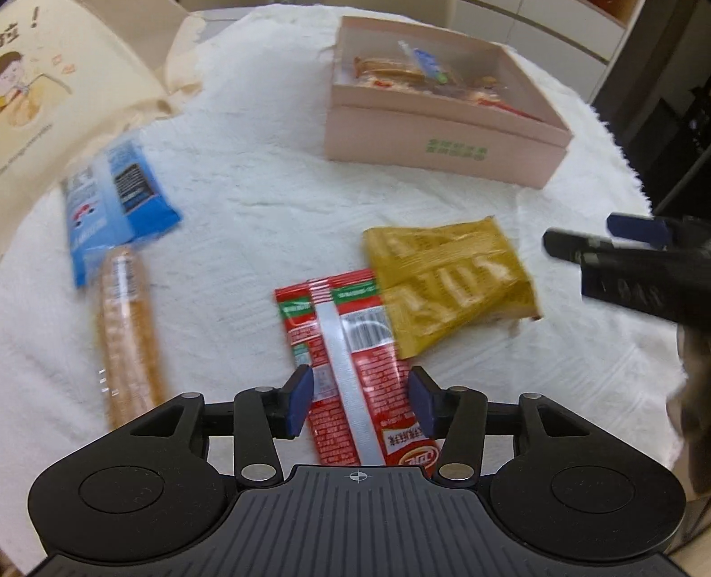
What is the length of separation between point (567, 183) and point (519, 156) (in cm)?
9.4

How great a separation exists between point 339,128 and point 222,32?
1.270 ft

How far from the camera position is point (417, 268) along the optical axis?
0.19 meters

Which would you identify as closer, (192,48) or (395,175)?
(395,175)

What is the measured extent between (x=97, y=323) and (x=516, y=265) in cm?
24.7

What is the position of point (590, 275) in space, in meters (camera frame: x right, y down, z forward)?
(0.103, -0.006, 0.121)

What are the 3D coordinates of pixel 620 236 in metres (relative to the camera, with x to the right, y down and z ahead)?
(0.180, -0.036, 0.174)

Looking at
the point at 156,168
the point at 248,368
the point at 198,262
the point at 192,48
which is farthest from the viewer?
the point at 192,48

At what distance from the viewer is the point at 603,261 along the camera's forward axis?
0.377 ft

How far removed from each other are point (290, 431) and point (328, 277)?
0.11 m

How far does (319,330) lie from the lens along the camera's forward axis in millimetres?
179

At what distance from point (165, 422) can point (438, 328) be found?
141 mm

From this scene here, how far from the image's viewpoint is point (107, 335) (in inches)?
5.58

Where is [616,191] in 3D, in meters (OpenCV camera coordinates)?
(0.309, -0.117, 0.298)

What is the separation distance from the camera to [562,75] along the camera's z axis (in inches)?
36.97

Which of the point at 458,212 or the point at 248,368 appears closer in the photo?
the point at 248,368

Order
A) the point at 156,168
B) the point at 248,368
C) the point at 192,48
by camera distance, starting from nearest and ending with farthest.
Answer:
the point at 248,368
the point at 156,168
the point at 192,48

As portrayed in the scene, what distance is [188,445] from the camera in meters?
0.07

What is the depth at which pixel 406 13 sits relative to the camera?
72.9cm

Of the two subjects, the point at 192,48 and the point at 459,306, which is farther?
the point at 192,48

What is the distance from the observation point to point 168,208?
8.20 inches

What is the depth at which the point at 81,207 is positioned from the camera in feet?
0.64

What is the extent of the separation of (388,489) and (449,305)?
0.14m
